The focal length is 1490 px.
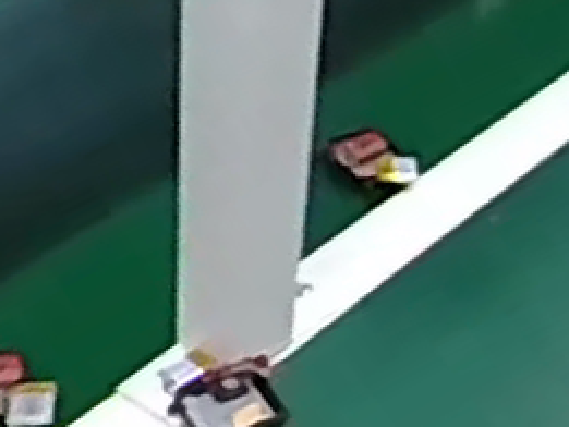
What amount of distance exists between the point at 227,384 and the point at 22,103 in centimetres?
39.9

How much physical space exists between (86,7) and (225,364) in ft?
1.204

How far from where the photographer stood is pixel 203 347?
67.3 cm

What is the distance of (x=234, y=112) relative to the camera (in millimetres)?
609

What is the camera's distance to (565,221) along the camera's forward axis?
0.767 m

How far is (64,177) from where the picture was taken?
1031mm

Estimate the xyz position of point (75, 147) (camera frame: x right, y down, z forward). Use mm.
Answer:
(-140, -44, 1014)

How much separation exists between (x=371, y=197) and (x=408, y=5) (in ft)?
3.633

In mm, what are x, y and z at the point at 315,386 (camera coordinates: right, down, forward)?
(14, 78, 663)

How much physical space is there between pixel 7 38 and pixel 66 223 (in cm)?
14.3

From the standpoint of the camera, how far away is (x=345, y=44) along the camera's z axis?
1.975 meters

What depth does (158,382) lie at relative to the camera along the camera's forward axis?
66.3 centimetres

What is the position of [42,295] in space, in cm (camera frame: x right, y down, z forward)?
(-17.3, 5.9, 108.0)

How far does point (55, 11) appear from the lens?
0.960m

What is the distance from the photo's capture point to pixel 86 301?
3.537ft

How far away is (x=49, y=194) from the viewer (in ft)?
3.411
